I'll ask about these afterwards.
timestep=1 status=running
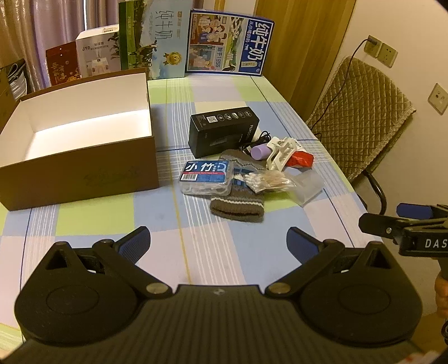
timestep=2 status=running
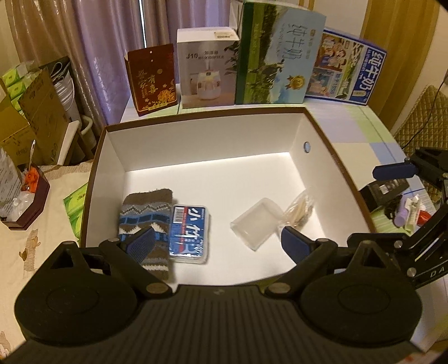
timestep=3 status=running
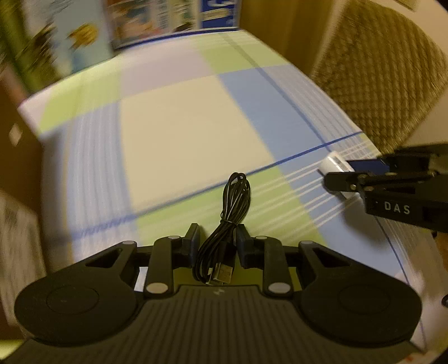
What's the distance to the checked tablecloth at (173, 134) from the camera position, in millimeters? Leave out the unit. 222
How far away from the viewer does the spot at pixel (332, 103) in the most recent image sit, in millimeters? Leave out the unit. 274
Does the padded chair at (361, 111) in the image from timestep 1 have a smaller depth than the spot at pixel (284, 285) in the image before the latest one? no
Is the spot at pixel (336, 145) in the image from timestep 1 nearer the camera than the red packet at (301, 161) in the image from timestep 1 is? no
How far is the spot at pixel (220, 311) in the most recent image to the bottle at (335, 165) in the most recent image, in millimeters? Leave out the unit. 182
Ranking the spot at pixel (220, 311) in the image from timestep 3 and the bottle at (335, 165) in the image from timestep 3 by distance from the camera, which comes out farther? bottle at (335, 165) in the image from timestep 3
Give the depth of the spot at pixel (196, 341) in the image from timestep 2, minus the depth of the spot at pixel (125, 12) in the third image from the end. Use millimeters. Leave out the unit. -346
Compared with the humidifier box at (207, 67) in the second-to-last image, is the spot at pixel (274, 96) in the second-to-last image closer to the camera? no
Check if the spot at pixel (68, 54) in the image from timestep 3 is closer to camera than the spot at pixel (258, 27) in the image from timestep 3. yes
